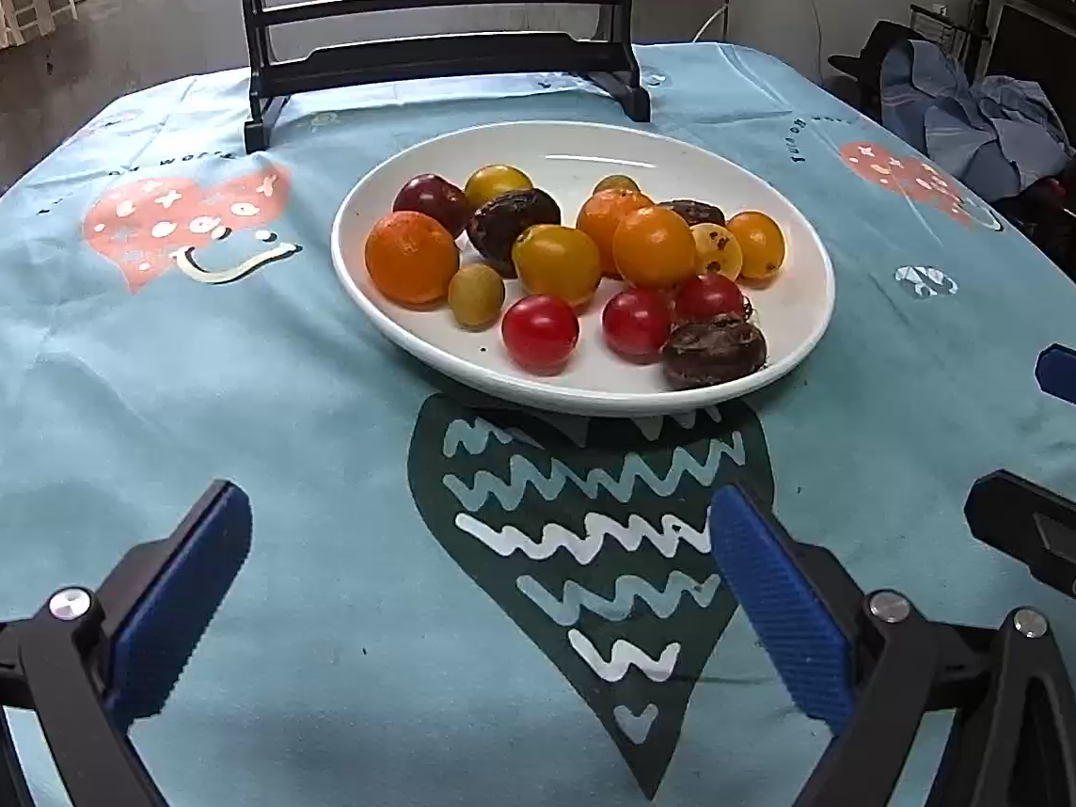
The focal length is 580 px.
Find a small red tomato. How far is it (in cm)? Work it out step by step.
Location: (543, 328)
Edges: (513, 359), (567, 305)
Span in pixels = √((567 - 513)² + (359 - 305)²) = 76 px
Physical span ≈ 3.0 cm
Distance from the camera = focal length · physical span / span in pixels = 580 · 3.0 / 76 = 22.9 cm
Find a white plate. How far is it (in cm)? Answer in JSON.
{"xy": [563, 158], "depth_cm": 37.5}
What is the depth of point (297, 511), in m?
0.20
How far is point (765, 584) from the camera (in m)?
0.08
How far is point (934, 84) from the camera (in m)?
0.85
